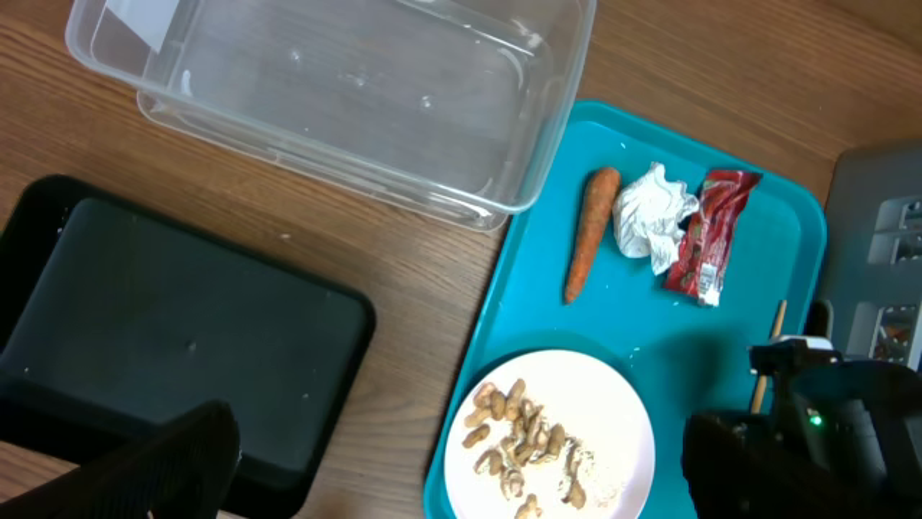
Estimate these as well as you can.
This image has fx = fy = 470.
Pushing it away from the image centre, which direction does the red wrapper go: left or right?
Right.
Which direction of camera yaw, left or right, would take the red wrapper farther from the middle of the image?
Left.
